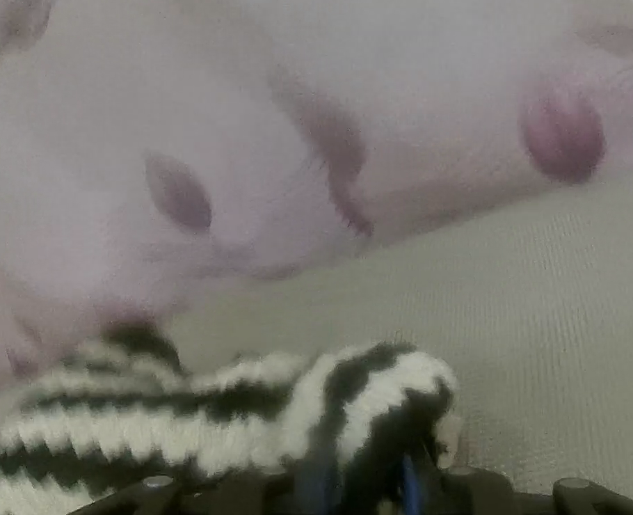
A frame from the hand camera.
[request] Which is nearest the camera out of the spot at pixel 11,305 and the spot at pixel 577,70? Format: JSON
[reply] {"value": "spot at pixel 577,70"}
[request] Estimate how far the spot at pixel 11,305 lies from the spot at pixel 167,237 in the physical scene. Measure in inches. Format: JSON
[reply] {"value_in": 9.3}
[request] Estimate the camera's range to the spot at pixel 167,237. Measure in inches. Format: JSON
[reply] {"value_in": 17.9}
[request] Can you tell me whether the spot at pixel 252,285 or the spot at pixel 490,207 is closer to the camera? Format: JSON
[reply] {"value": "spot at pixel 490,207"}
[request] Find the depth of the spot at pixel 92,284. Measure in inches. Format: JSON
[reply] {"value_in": 19.4}
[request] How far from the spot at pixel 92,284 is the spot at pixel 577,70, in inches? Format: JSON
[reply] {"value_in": 18.2}
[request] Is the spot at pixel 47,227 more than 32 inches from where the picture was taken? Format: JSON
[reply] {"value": false}
